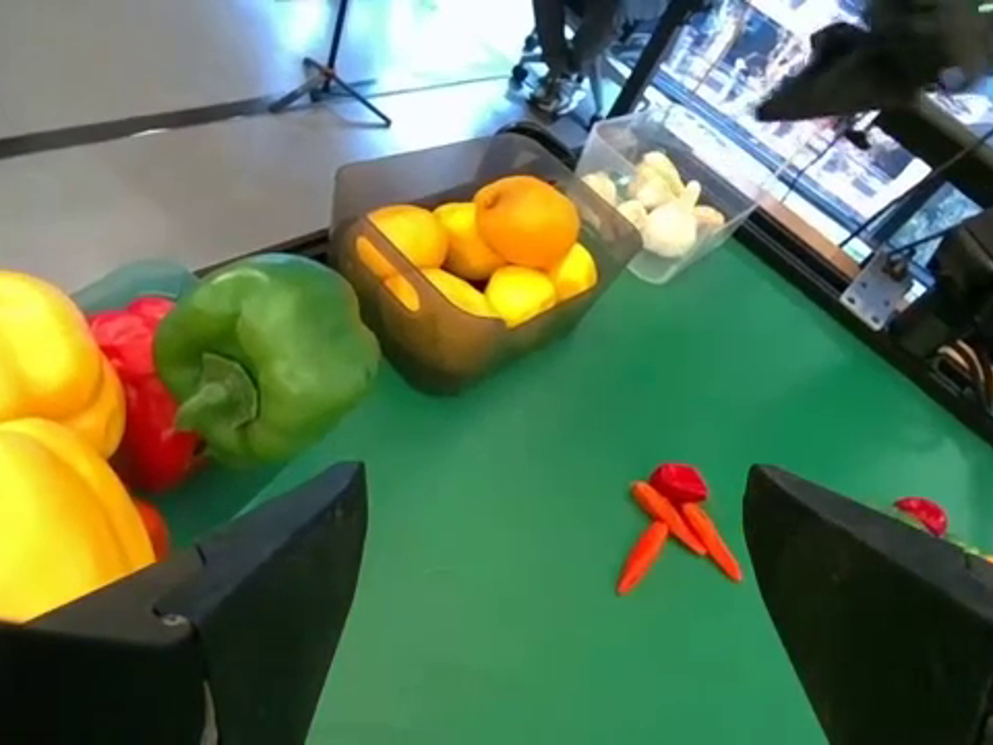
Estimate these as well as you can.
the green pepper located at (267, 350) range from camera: 0.232 m
